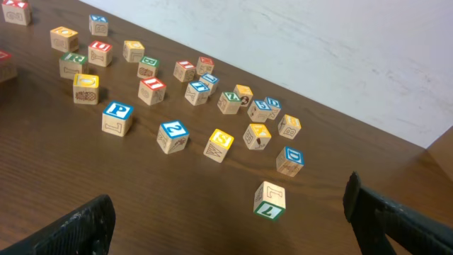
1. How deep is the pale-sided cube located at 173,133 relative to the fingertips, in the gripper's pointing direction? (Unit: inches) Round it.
It's 8 inches.
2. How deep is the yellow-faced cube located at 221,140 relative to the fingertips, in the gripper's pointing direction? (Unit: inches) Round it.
It's 8 inches.
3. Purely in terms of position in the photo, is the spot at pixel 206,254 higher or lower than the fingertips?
In the photo, the spot at pixel 206,254 appears lower than the fingertips.
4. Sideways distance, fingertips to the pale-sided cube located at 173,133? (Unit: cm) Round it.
I'd say 7 centimeters left.
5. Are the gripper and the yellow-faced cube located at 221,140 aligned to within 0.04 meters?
No.
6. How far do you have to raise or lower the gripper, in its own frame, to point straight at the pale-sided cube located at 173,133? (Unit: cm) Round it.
It's 6 centimeters down.
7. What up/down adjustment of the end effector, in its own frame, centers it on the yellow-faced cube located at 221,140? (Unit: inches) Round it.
The gripper should go 3 inches down.
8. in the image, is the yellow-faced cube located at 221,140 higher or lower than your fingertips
The yellow-faced cube located at 221,140 is higher in the image.
